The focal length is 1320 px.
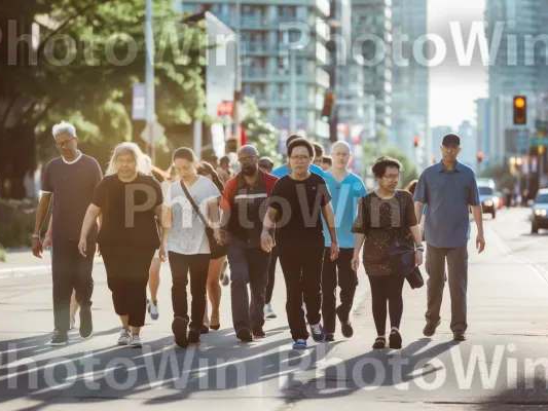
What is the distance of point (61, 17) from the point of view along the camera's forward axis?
40.6m

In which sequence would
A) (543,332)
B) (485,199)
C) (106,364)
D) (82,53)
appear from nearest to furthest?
(106,364) < (543,332) < (82,53) < (485,199)

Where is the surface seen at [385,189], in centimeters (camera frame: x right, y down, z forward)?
(97, -14, 1152)

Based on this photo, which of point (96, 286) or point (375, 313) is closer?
point (375, 313)

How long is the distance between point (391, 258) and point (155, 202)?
2.09m

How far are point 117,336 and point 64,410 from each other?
14.2 ft

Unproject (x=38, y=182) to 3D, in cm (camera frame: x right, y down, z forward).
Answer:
(-905, -89, 5048)

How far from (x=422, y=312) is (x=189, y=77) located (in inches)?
1128

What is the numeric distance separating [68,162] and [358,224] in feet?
8.71

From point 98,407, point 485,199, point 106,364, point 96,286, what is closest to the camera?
point 98,407

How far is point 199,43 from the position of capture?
4251cm

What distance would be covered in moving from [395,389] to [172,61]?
1326 inches

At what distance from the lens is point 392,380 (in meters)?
9.21

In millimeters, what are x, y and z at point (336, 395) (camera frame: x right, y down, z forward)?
(407, 1230, 8535)

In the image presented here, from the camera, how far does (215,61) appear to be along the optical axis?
71974 mm

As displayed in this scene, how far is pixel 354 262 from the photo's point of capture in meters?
11.9

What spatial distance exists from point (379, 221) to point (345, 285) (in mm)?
952

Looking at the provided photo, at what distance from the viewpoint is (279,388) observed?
8.81m

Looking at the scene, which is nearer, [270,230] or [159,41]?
[270,230]

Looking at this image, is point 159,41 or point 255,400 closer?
point 255,400

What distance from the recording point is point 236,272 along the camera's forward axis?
12.0 meters

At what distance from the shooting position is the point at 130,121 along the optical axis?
144 feet

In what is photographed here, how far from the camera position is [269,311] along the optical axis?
46.7 ft
